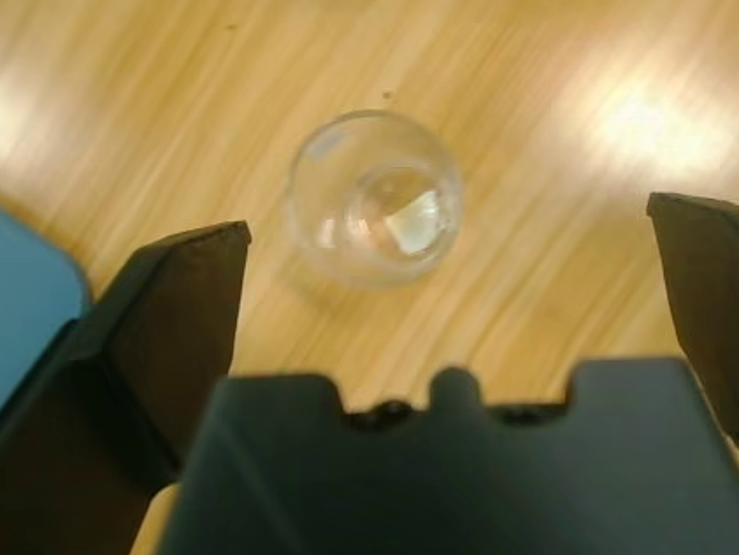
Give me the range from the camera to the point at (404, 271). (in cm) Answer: Looks like 28.7 cm.
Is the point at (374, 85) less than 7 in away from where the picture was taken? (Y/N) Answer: N
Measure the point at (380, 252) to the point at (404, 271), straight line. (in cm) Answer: About 1.7 cm, straight-line.
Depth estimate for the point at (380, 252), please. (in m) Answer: Its depth is about 0.290 m.
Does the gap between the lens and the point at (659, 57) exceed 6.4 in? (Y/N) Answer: Y
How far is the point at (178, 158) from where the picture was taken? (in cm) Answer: 31.5 cm.
